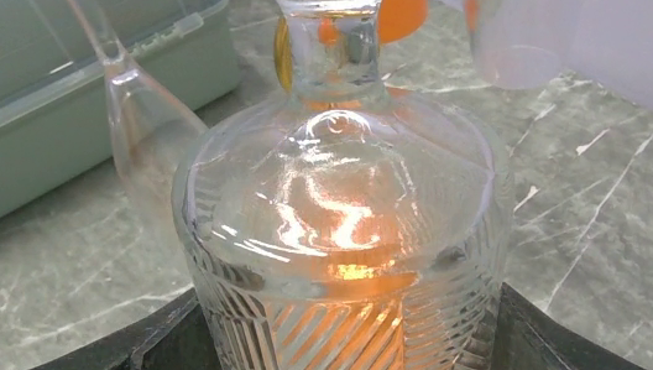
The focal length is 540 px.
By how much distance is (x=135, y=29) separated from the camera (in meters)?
0.52

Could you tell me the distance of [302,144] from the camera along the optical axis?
0.322ft

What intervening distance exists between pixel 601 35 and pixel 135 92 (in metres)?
0.48

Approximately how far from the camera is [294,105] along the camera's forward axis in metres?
0.10

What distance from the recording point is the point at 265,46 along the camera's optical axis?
0.68 meters

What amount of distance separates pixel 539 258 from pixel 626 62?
237 millimetres

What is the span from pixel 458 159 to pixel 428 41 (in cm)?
58.0

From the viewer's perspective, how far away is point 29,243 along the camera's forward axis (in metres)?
0.54

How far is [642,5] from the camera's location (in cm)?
47.8

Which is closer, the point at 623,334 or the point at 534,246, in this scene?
the point at 623,334

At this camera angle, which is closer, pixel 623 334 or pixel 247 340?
pixel 247 340

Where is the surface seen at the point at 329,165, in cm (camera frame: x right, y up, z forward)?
(0.1, 0.3, 9.5)

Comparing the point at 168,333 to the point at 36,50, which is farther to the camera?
the point at 36,50

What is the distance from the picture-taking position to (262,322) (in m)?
0.10

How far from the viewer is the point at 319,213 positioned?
0.09m

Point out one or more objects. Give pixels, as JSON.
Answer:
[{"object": "glass", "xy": [341, 302]}]

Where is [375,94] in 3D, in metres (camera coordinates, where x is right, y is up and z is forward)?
(0.009, 0.016, 0.098)

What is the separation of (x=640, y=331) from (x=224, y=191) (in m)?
0.40
